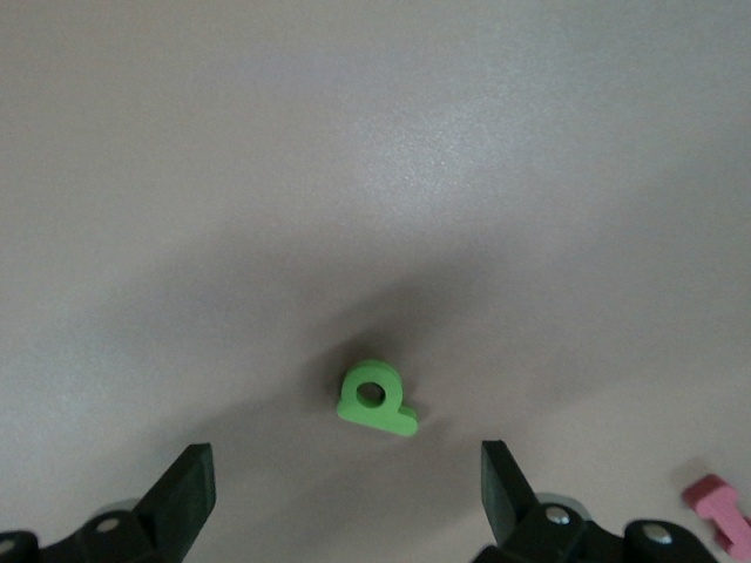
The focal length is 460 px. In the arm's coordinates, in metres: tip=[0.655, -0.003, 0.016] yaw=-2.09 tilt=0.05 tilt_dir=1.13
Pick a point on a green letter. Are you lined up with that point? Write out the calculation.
Green letter: pixel (376, 399)
Where the gripper would land: (353, 422)
Gap right in the picture ≈ 0.009 m
Gap up in the picture ≈ 0.010 m
Picture right, in the arm's axes = (cos(yaw), sin(yaw)) = (cos(-2.09), sin(-2.09)) = (-0.496, -0.868)
Picture up, in the arm's axes = (-sin(yaw), cos(yaw)) = (0.868, -0.496)
Move = gap right × picture right + gap up × picture up = 0.009 × (-0.496, -0.868) + 0.010 × (0.868, -0.496) = (0.004, -0.013) m
New position = tip + move = (0.655, -0.003) + (0.004, -0.013) = (0.659, -0.016) m
Length of the move = √(0.004² + (-0.013)²) = 0.014 m
Lined up (within 0.02 m)? 0.014 < 0.02, so yes
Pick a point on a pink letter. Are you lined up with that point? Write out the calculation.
Pink letter: pixel (719, 509)
Where the gripper would land: (353, 422)
Gap right in the picture ≈ 0.148 m
Gap up in the picture ≈ -0.035 m
Picture right, in the arm's axes = (cos(yaw), sin(yaw)) = (cos(-2.09), sin(-2.09)) = (-0.496, -0.868)
Picture up, in the arm's axes = (-sin(yaw), cos(yaw)) = (0.868, -0.496)
Move = gap right × picture right + gap up × picture up = 0.148 × (-0.496, -0.868) + (-0.035) × (0.868, -0.496) = (-0.104, -0.111) m
New position = tip + move = (0.655, -0.003) + (-0.104, -0.111) = (0.551, -0.114) m
Length of the move = √((-0.104)² + (-0.111)²) = 0.152 m
Lined up (within 0.02 m)? 0.152 ≥ 0.02, so no
